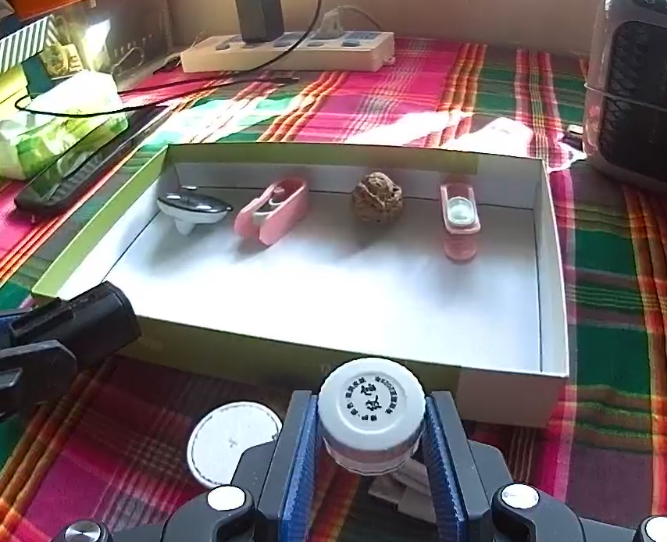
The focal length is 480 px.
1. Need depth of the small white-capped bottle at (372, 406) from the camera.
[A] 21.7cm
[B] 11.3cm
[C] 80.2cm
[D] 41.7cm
[B] 11.3cm
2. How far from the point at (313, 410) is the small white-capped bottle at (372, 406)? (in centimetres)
1.4cm
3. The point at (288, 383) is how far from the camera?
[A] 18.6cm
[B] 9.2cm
[A] 18.6cm
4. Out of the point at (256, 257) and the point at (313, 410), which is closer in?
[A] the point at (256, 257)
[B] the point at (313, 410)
[B] the point at (313, 410)
